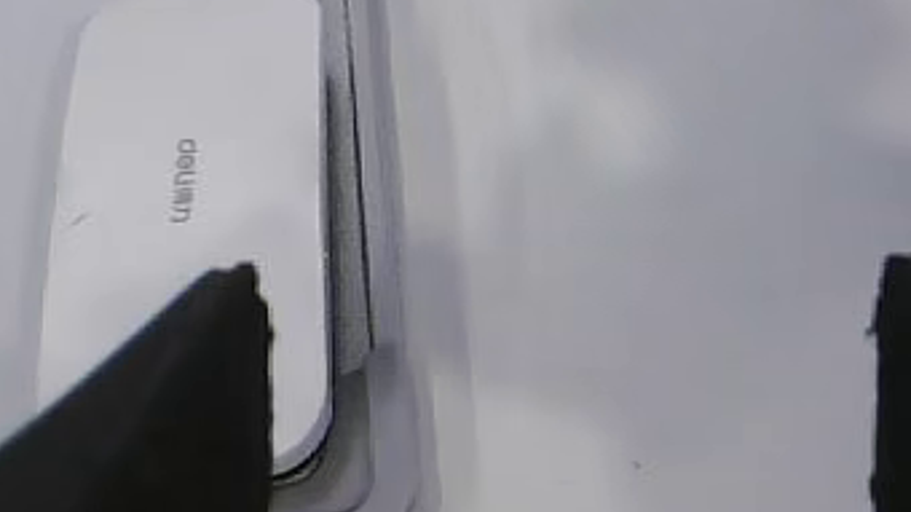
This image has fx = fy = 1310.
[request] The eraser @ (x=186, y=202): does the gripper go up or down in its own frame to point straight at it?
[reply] Down
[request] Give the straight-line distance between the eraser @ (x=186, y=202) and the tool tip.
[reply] Approximately 19.8 cm
